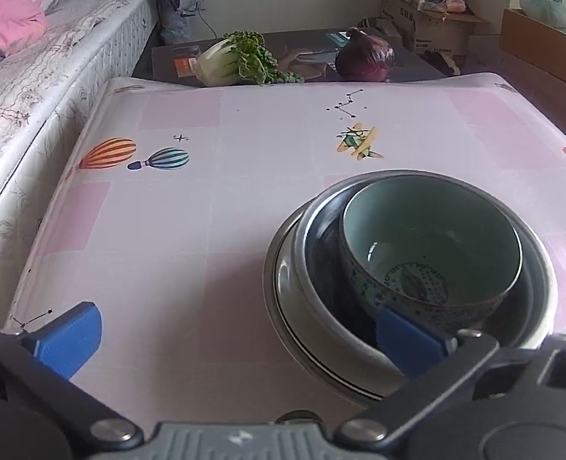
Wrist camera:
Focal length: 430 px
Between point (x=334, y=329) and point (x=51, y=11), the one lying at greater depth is point (x=51, y=11).
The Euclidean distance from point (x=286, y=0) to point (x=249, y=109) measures one hundred fifty-one centimetres.
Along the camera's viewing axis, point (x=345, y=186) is twenty-nine centimetres out.
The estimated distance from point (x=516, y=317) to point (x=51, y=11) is one hundred twenty-three centimetres.
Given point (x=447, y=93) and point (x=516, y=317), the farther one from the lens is point (x=447, y=93).
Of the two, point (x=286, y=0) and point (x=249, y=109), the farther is point (x=286, y=0).
